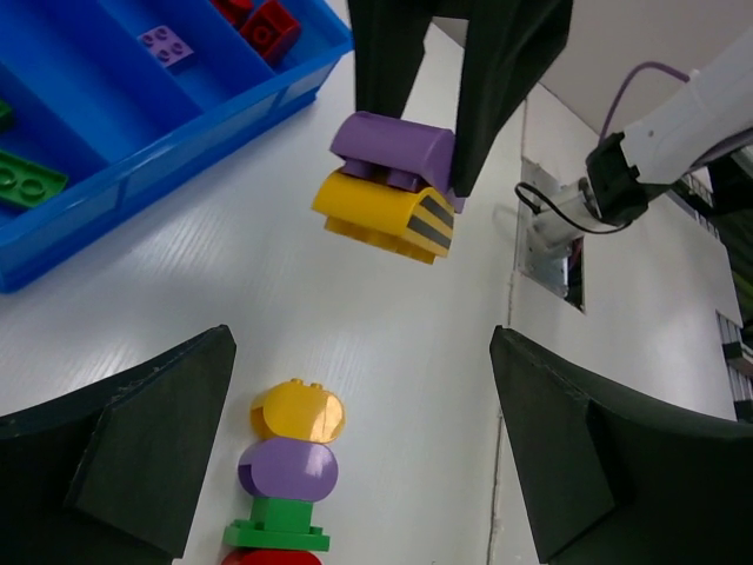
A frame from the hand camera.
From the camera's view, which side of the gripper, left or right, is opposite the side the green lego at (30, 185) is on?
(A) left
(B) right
(B) right
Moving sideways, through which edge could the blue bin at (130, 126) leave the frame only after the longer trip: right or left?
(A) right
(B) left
(A) right
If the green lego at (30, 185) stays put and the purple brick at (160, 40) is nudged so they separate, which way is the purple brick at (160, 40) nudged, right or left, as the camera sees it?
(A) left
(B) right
(B) right
